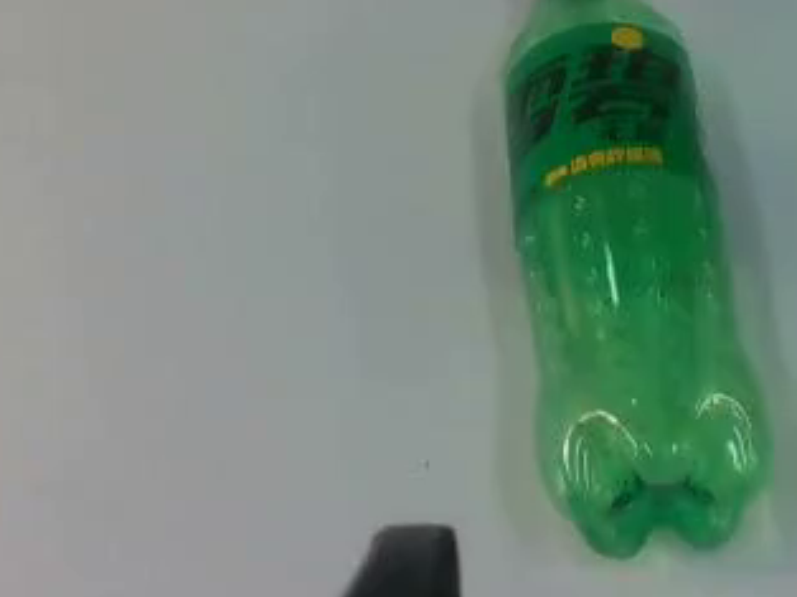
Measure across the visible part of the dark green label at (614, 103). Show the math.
Real size ≈ 5.7 cm
Endpoints: (508, 126), (692, 87)
Size in the image = √((692 - 508)² + (126 - 87)²) = 188 px
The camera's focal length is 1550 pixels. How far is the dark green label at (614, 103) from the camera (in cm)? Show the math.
Depth = focal length · real size / size in the image = 1550 · 5.7 / 188 = 47.0 cm
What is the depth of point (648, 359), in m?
0.42
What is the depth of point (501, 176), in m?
0.52
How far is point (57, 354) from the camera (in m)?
0.48
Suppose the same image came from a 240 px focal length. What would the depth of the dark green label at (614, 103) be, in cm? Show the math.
Depth = focal length · real size / size in the image = 240 · 5.7 / 188 = 7.3 cm
